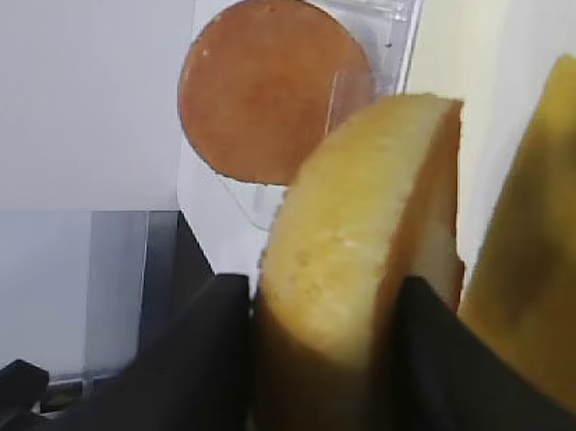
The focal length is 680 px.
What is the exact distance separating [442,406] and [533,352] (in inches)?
3.91

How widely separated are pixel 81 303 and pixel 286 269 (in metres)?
1.353

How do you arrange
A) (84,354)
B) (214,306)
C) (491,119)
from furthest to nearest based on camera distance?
(84,354) → (491,119) → (214,306)

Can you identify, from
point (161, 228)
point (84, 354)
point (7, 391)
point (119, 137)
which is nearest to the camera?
point (7, 391)

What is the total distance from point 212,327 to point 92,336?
133.9 centimetres

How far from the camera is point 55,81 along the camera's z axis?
2.459ft

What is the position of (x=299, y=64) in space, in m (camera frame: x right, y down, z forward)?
(0.005, -0.073, 0.328)

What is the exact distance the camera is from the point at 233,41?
1.045ft

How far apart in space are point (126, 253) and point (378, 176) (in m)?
0.949

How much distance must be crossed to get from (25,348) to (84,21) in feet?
2.774

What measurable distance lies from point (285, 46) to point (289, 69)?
0.011 metres

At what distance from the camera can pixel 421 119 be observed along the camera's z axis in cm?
11.6

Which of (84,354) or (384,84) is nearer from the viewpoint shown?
(384,84)

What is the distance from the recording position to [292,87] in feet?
1.084

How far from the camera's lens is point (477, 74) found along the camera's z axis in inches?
10.31

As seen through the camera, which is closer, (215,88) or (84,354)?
(215,88)

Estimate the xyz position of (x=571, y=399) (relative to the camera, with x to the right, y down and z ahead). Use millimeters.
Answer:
(65, 42, 156)

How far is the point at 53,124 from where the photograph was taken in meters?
0.767

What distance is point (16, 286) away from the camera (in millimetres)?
1328

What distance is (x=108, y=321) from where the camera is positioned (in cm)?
119.2

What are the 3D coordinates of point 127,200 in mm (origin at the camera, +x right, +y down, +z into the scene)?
(-191, -19, 829)

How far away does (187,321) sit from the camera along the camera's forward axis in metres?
0.099

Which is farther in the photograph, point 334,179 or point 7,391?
point 7,391
